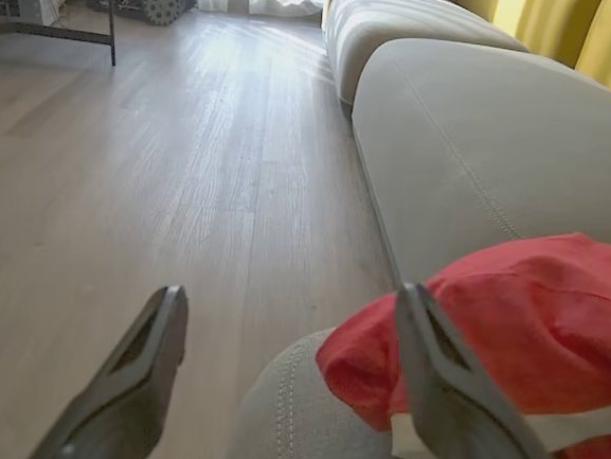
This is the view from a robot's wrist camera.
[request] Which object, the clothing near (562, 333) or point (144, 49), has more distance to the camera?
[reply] point (144, 49)
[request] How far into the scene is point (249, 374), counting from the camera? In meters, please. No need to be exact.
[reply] 0.8 m
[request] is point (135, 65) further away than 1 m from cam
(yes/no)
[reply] yes
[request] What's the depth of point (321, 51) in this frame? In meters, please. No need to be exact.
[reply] 2.8 m
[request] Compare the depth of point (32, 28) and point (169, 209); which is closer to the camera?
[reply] point (169, 209)
